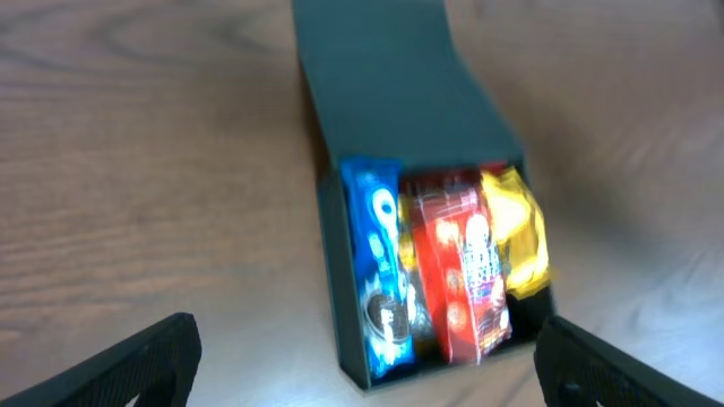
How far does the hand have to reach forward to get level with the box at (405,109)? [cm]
Moving straight along its axis, the tool tip reaches the level of the box at (405,109) after 30.8 cm.

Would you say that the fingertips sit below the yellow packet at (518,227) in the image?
Yes.

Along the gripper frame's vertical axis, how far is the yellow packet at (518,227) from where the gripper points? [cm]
In the end effector's frame, the vertical correction needed to align with the yellow packet at (518,227) is 9.1 cm down.

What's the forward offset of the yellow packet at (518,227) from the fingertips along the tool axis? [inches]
The approach-axis offset between the TCP and the yellow packet at (518,227) is 8.4 in.

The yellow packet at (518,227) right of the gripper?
Yes

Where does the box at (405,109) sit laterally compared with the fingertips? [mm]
To be in line with the box at (405,109), the fingertips should slide 41 mm right.

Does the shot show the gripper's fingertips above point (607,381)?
Yes.

